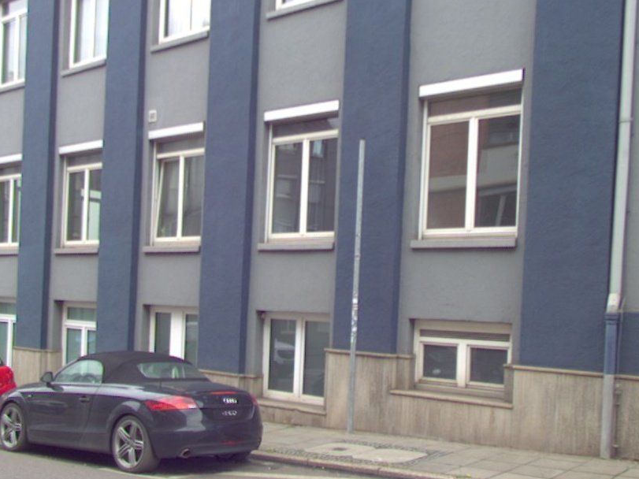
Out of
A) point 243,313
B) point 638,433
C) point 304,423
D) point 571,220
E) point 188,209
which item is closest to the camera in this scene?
point 638,433

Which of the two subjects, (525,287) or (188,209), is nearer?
(525,287)

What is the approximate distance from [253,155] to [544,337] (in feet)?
19.1

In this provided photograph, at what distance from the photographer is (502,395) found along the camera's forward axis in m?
10.6

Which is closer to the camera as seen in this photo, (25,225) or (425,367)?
(425,367)

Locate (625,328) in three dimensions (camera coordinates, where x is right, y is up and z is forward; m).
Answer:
(3.58, -1.02, 9.44)

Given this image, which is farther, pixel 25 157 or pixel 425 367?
pixel 25 157

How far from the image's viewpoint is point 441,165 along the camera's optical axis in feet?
42.4

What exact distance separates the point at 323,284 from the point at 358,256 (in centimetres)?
89

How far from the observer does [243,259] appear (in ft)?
43.5

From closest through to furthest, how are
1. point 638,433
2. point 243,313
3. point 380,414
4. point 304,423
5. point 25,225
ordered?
1. point 638,433
2. point 380,414
3. point 304,423
4. point 243,313
5. point 25,225

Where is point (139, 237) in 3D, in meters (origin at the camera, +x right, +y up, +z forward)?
(-3.52, 0.03, 15.15)

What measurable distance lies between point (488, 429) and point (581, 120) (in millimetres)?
3934

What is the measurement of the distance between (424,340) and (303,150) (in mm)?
4802

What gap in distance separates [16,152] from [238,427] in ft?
38.8

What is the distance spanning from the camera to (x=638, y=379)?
926cm

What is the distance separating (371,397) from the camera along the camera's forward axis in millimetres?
11394

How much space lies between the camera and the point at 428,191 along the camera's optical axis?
456 inches

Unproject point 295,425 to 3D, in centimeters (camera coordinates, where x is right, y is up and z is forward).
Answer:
(-38, -283, 1213)

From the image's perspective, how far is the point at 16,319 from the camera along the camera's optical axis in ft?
57.0

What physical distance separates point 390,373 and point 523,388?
6.48 feet

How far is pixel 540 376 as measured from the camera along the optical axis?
9.93 metres

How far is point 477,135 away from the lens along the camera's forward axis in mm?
13957
